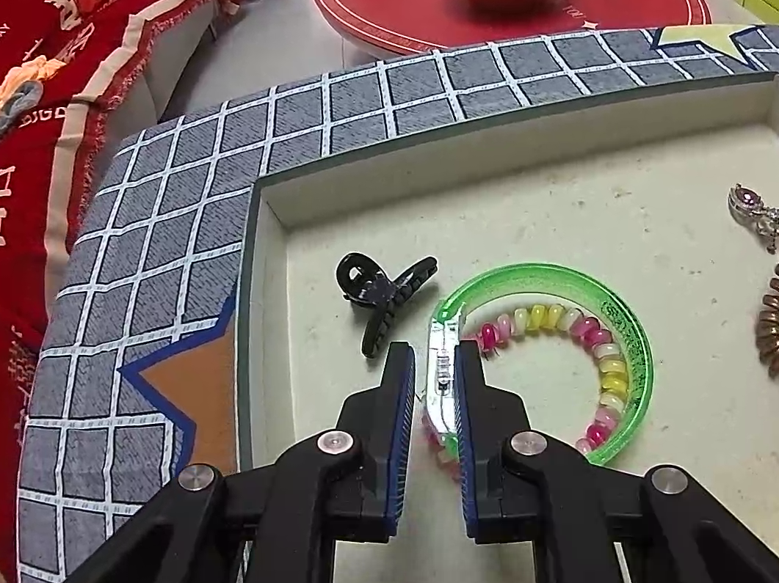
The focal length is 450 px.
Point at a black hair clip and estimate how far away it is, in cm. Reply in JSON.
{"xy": [363, 281], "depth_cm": 16.4}
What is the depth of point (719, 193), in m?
0.187
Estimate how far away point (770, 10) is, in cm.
125.9
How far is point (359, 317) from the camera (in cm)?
17.7
